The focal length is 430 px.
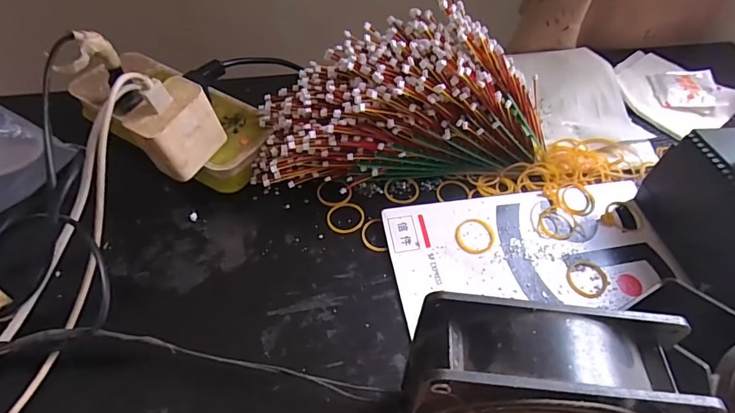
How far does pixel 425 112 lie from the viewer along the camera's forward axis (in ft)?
1.083

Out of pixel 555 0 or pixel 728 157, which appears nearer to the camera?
pixel 728 157

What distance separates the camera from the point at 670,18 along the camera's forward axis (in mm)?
494

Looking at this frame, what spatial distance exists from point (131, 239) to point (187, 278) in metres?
0.057

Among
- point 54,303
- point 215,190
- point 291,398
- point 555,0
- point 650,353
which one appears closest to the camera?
point 650,353

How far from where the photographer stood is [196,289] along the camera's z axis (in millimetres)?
315

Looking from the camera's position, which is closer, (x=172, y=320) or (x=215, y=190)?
(x=172, y=320)

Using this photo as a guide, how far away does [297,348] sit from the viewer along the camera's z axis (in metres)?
0.293

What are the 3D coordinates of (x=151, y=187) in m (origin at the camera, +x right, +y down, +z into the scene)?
(-0.180, -0.016, 0.369)

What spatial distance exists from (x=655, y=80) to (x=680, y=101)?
0.040 meters

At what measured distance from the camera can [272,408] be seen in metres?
0.271

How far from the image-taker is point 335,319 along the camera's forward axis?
30.8 centimetres

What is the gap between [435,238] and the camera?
34.4 centimetres

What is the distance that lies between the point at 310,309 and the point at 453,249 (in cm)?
11.9

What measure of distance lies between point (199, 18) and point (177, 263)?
0.762 meters

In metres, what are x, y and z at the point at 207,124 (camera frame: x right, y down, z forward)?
(-0.120, -0.062, 0.330)

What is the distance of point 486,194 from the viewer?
0.379 m

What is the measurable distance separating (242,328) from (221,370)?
2.8 centimetres

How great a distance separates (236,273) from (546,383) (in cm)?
23.1

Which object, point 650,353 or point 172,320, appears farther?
point 172,320

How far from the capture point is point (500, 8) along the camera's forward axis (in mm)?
783

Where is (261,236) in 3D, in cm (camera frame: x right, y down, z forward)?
(-8.4, 2.3, 34.6)

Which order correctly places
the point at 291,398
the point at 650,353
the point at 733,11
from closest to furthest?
the point at 650,353 < the point at 291,398 < the point at 733,11
